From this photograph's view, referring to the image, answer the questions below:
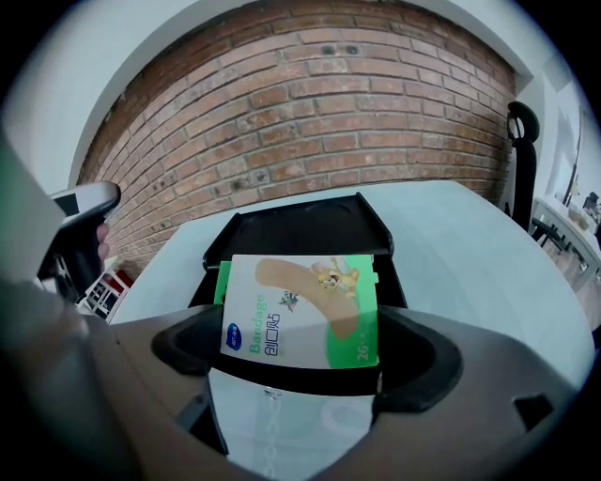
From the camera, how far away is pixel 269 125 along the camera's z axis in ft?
1.122

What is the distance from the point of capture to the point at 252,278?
99 mm

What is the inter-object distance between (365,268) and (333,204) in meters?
0.138

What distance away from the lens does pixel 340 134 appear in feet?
1.166

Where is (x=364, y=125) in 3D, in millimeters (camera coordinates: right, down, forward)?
(191, -335, 332)

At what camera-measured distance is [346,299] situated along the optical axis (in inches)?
3.53

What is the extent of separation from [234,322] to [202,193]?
1.813ft

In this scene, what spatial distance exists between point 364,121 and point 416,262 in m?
0.407

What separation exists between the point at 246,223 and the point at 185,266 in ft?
0.751

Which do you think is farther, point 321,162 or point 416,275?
point 321,162

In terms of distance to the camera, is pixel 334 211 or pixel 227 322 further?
pixel 334 211

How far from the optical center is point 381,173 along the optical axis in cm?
41.7

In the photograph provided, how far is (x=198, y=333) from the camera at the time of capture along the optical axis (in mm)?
62

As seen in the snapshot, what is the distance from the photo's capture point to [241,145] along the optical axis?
37.4cm

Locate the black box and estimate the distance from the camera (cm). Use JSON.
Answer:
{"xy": [301, 235], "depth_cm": 17.7}

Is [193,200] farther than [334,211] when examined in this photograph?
Yes

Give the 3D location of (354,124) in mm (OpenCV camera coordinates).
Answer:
(159, -334, 334)

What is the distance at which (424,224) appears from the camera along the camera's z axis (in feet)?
0.780
